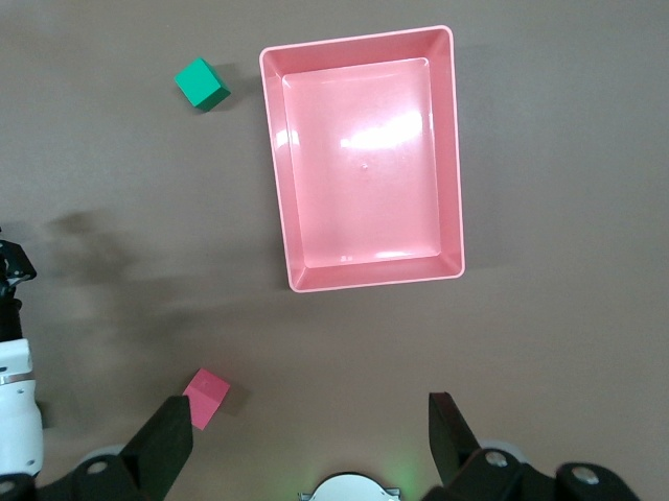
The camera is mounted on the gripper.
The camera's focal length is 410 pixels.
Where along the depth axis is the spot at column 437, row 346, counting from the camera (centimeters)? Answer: About 68 centimeters
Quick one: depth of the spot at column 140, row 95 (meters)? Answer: About 0.61 meters
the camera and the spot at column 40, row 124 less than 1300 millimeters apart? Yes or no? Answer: Yes
